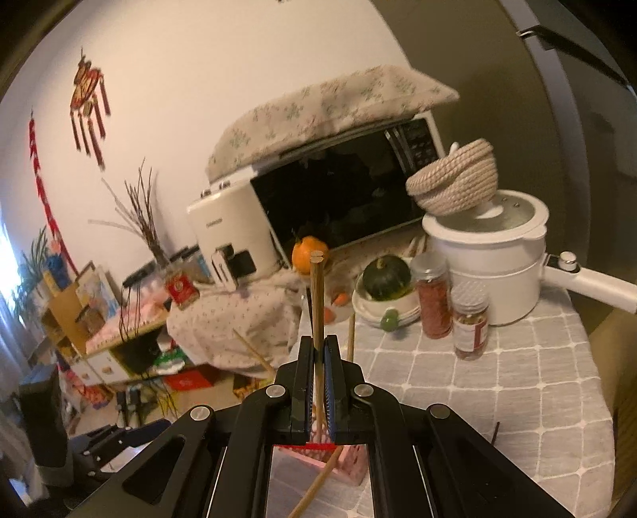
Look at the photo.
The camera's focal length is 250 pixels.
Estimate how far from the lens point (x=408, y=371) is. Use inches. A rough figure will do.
about 14 in

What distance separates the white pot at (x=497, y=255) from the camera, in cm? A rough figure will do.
about 27 cm

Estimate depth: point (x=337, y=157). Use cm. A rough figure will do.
about 49 cm

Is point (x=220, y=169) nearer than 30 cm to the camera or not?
no

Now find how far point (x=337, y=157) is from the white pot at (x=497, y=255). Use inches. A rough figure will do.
about 15 in

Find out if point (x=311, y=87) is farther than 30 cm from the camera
yes

